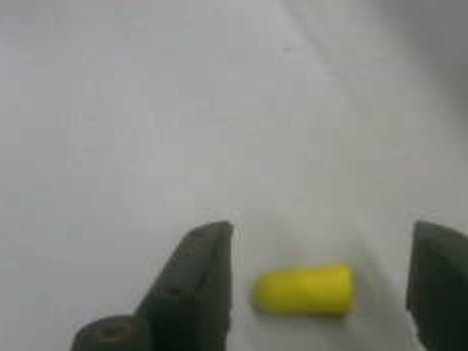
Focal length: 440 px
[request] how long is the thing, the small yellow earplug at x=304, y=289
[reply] approximately 2.5 centimeters
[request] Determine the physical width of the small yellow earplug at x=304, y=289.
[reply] approximately 1.2 centimeters
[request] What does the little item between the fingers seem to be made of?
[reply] It seems to be made of soft foam.
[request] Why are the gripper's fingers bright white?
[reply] They aren't white; the gripper's fingers are dark, nearly black.
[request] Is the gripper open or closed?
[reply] The gripper is open, with a wide gap between its two fingers.
